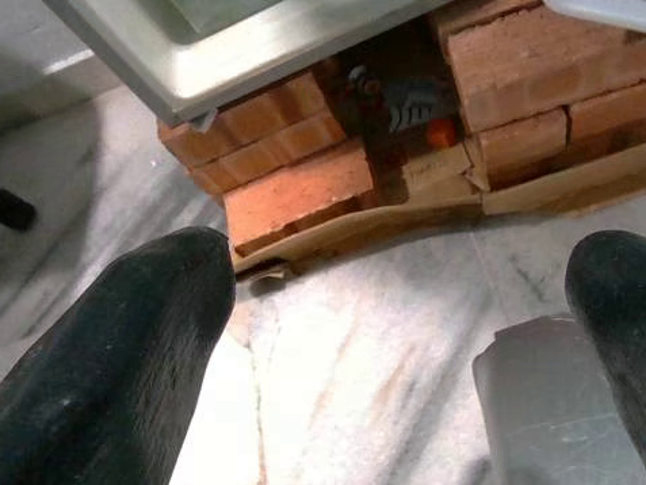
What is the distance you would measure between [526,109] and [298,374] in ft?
1.35

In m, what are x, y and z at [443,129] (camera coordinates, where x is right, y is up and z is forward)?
(0.168, 0.158, 0.751)

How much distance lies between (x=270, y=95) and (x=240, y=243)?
0.650 ft

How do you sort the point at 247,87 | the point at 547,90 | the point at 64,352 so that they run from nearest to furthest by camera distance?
the point at 64,352
the point at 547,90
the point at 247,87

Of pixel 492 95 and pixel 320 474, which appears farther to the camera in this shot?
pixel 320 474

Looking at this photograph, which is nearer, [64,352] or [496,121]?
[64,352]

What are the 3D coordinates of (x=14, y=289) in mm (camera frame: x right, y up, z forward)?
(-507, -76, 951)

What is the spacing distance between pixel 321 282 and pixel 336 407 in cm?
16.5

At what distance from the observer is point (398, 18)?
0.57m

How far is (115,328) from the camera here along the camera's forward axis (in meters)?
0.07

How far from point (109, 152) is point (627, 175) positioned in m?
0.85

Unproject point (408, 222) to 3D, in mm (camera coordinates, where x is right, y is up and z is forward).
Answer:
(112, 26, 711)

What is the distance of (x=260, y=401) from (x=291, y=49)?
421mm

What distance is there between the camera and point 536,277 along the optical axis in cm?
62.7

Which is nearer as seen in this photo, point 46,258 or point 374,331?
point 374,331

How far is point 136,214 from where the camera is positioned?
3.026 feet

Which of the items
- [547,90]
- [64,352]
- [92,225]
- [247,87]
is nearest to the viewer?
[64,352]

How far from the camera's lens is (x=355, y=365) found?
669 millimetres

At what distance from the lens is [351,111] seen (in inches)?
30.95

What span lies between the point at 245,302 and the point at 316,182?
7.58 inches

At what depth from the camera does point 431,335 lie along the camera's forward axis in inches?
25.52

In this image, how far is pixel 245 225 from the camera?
0.74m

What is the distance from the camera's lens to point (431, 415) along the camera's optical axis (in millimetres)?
609
